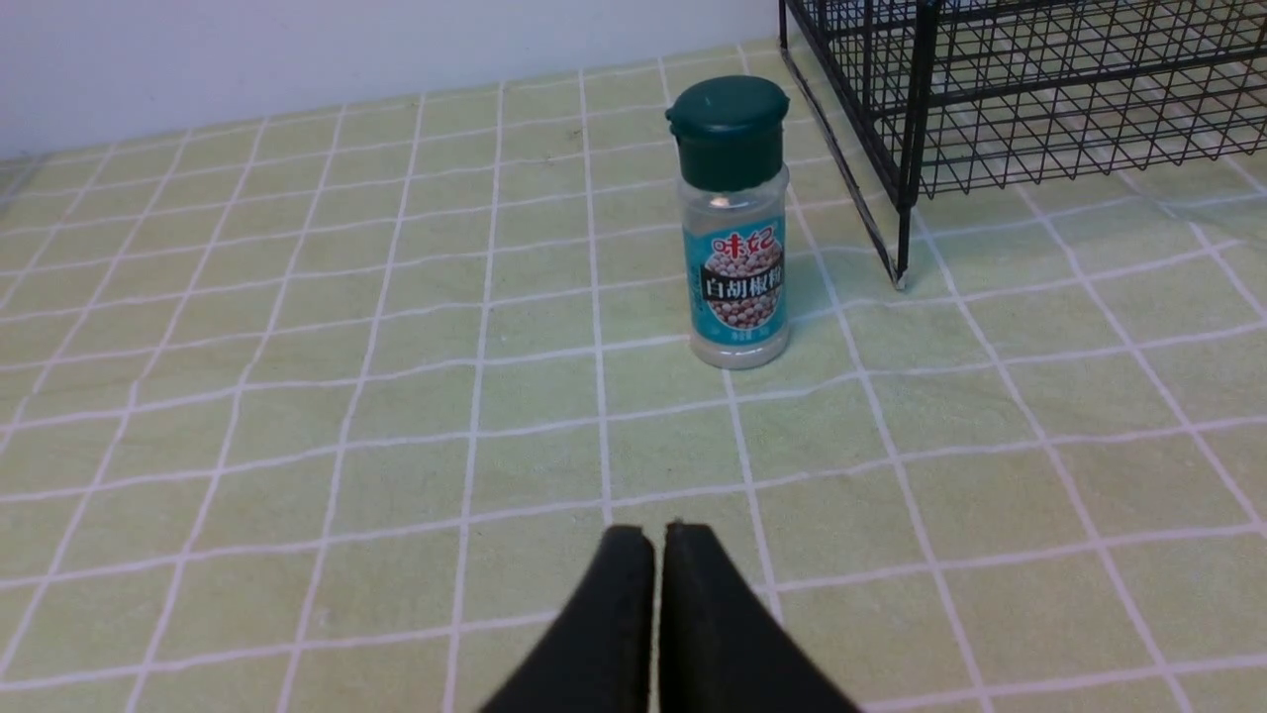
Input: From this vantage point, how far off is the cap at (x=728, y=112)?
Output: Roughly 27.9 cm from the viewpoint.
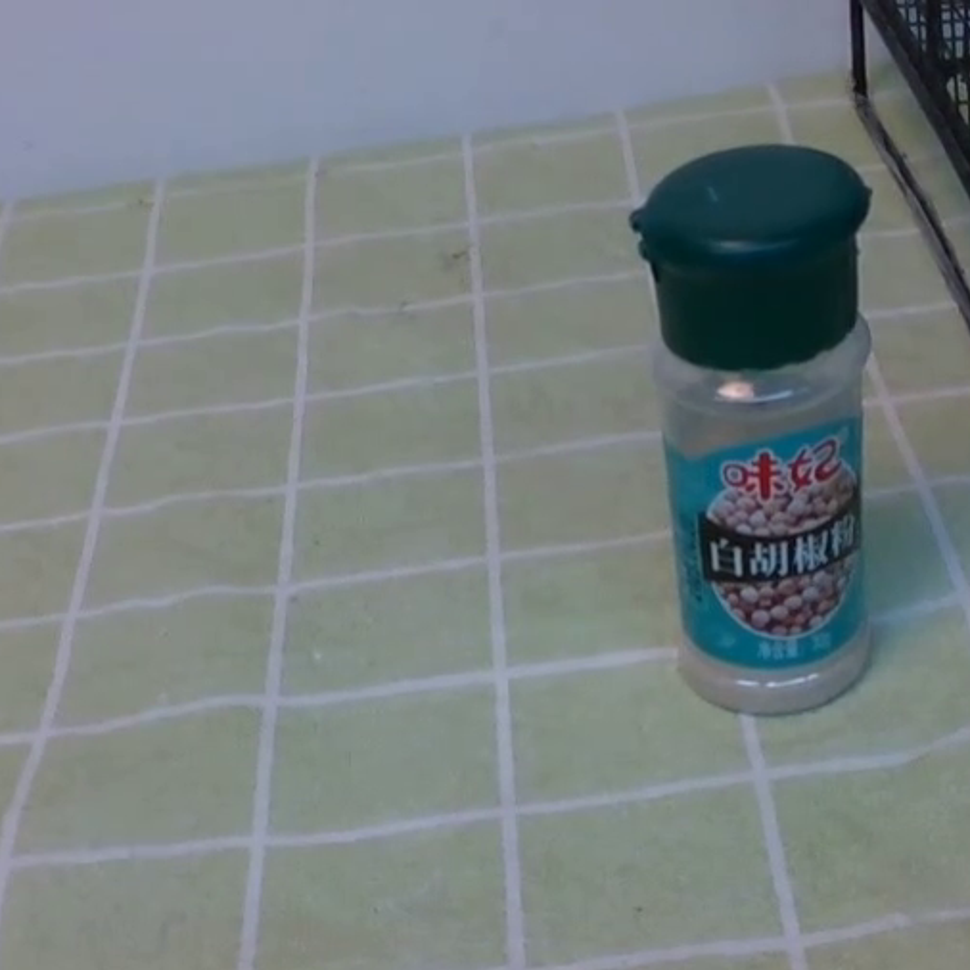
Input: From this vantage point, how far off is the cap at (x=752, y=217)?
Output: Roughly 27.8 cm from the viewpoint.
